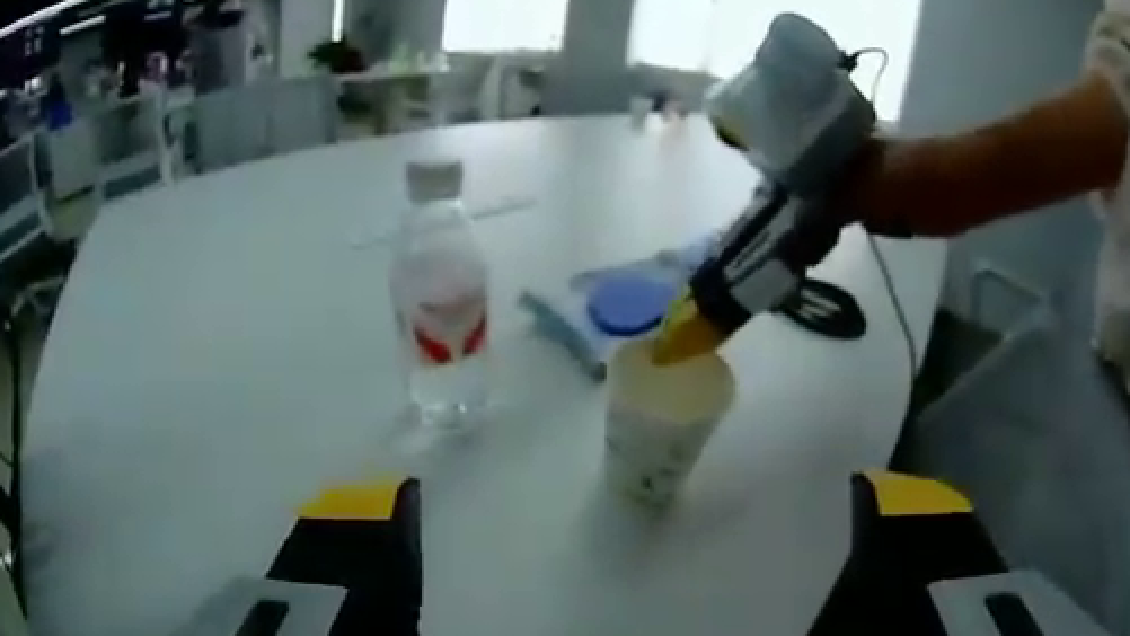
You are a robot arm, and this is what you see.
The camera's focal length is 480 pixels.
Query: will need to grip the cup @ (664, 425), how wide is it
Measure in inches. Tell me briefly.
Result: It's about 2.3 inches across.
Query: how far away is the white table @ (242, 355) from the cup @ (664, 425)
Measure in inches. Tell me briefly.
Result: I get 14.1 inches.
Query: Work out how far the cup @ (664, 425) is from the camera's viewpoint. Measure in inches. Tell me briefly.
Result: Looks like 8.9 inches.
